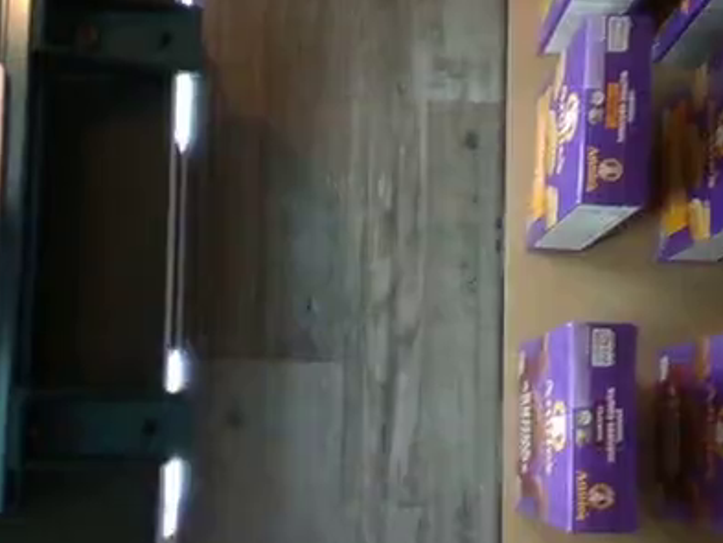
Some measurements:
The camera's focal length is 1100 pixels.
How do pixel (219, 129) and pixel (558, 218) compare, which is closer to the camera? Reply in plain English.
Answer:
Pixel (558, 218) is the nearer one.
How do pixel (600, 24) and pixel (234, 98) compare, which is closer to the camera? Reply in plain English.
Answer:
Pixel (600, 24) is the nearer one.
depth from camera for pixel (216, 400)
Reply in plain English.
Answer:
It's 1000 millimetres away.
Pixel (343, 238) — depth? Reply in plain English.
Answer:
1026 millimetres.
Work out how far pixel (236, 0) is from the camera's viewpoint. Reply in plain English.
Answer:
Maybe 1058 millimetres.
